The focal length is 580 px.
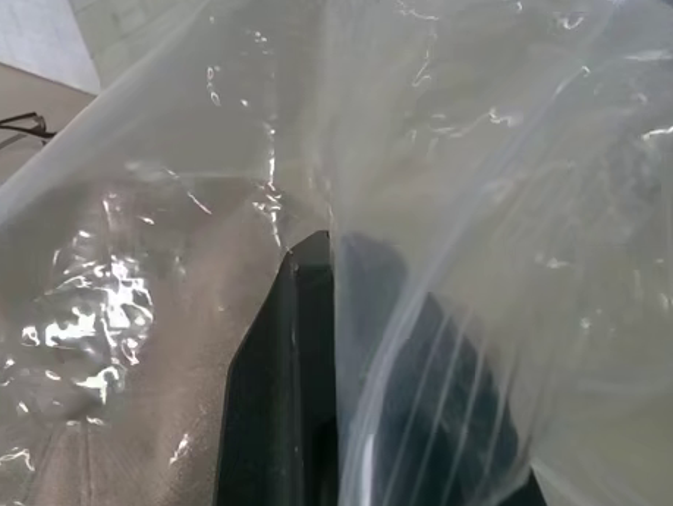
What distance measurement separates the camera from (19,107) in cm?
29.1

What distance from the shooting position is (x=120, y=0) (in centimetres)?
28.0

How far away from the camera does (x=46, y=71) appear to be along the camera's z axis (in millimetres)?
306

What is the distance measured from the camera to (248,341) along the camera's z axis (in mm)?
74

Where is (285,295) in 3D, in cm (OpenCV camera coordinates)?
(-0.7, 0.6, 7.7)

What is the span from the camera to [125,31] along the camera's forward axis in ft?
0.951

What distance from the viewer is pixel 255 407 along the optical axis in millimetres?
68

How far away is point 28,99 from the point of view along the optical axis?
295 millimetres

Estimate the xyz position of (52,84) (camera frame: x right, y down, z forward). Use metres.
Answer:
(-0.158, -0.094, 0.305)

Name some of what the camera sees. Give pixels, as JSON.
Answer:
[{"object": "crinkly bag", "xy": [480, 90]}]

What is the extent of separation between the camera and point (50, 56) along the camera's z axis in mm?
297
